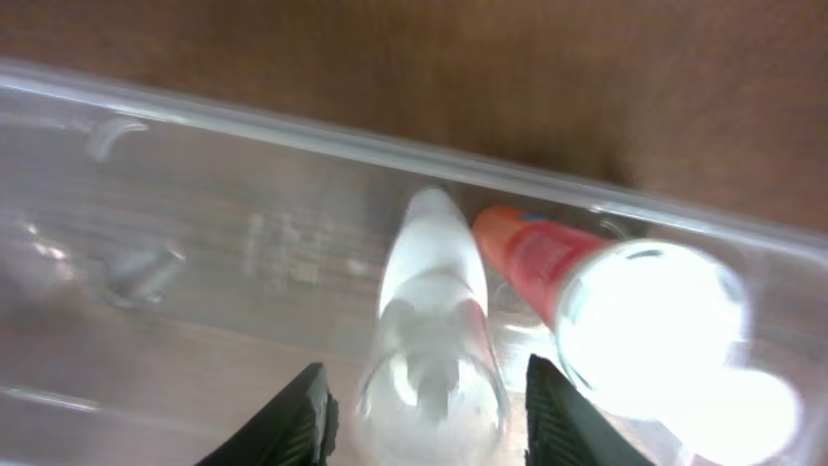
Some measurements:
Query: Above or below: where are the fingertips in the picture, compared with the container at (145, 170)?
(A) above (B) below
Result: B
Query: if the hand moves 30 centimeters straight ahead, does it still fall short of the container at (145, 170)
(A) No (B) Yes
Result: A
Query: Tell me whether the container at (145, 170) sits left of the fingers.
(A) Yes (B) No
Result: A
